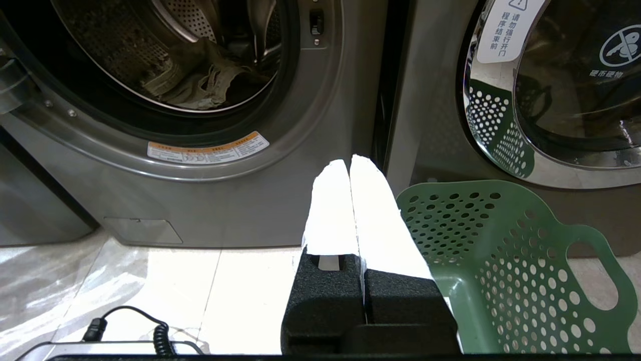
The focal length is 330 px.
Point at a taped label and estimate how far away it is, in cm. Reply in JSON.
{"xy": [230, 152], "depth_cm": 63.0}
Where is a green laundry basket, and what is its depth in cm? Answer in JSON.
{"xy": [493, 239], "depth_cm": 68.4}
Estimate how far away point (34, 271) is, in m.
0.836
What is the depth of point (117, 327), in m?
0.742
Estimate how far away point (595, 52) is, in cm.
41.3
